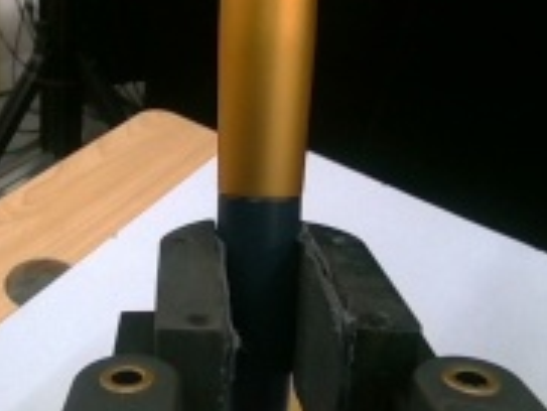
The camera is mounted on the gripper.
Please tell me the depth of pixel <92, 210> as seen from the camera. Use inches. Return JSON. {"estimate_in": 18.8}
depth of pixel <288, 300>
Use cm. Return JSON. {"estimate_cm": 10.4}
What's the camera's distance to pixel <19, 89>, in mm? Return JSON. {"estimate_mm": 1423}
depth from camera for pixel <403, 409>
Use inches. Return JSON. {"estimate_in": 3.1}
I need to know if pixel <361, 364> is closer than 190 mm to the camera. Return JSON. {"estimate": true}
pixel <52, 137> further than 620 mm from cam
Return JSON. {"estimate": true}
